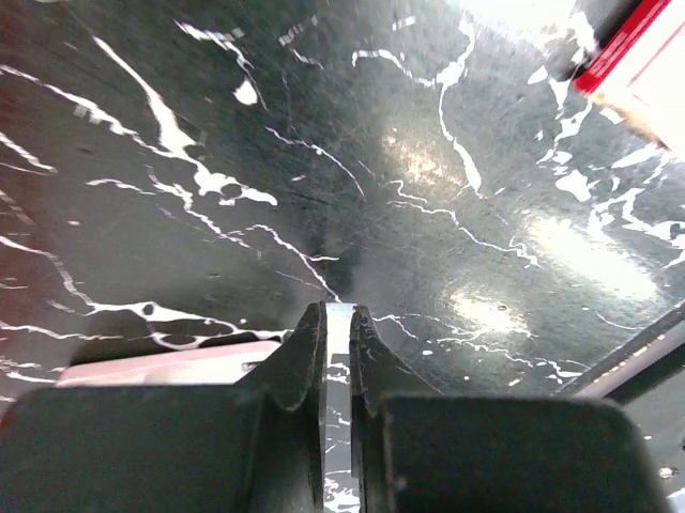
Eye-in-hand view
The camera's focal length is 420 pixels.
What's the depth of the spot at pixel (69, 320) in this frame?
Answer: around 6.6 inches
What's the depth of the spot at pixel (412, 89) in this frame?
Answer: around 4.7 inches
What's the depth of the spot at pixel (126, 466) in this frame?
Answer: around 1.2 inches
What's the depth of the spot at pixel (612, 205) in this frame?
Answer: around 5.8 inches
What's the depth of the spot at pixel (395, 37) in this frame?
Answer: around 4.4 inches
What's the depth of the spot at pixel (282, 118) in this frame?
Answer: around 4.8 inches
